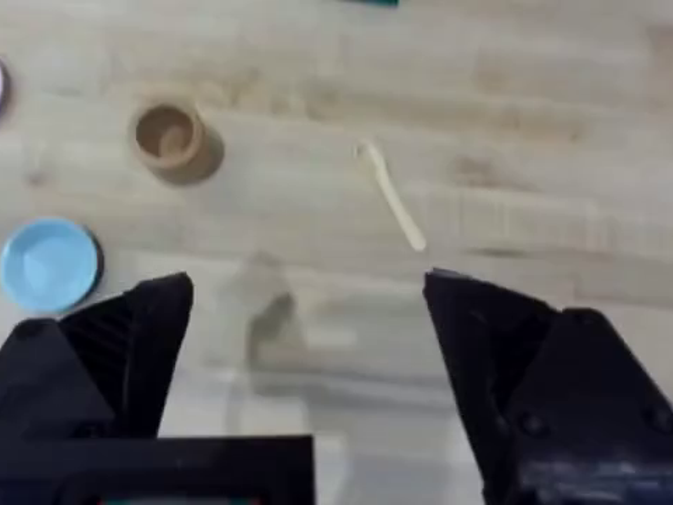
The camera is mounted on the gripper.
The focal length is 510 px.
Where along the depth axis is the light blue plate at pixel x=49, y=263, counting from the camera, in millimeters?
~414mm

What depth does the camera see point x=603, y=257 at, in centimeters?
~46.7cm

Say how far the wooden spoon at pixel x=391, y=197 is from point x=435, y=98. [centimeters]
~10.4cm

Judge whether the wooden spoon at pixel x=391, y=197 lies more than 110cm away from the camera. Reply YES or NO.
NO

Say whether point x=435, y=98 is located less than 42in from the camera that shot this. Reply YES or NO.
YES

